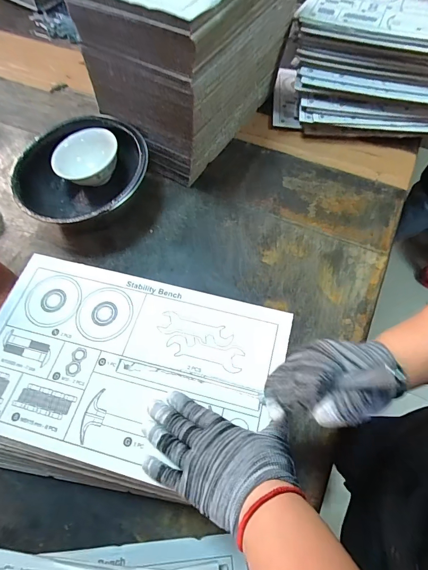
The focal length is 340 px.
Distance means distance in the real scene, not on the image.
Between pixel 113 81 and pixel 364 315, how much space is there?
23.06 inches

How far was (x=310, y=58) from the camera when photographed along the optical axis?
2.339 feet

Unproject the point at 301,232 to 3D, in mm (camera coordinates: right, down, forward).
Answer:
(166, -99, 644)

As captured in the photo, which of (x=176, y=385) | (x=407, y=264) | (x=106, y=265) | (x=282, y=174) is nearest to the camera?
(x=176, y=385)

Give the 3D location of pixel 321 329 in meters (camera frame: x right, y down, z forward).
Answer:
(0.177, 0.074, 0.560)

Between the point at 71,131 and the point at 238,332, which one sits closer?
the point at 238,332

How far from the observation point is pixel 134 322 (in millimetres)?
438

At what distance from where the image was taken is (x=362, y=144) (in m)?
0.752

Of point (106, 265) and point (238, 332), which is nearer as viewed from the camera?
point (238, 332)

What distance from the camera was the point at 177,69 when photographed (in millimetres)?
509

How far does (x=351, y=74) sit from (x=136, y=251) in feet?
1.873

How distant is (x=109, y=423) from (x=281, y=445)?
189 millimetres

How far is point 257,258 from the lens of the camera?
0.623m

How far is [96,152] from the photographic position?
65.5 cm

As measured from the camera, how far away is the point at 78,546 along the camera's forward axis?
42.5cm

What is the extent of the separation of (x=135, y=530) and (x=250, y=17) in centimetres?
78.6

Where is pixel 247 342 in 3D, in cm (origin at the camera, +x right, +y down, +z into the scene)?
(4.1, 7.1, 42.3)

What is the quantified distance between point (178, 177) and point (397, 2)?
1.874 feet

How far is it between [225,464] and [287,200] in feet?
1.688

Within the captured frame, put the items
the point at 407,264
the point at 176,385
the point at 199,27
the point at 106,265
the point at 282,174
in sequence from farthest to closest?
the point at 407,264, the point at 282,174, the point at 106,265, the point at 199,27, the point at 176,385

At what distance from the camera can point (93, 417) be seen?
38.4 centimetres

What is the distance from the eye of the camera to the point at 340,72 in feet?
2.309

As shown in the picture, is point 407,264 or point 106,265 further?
point 407,264
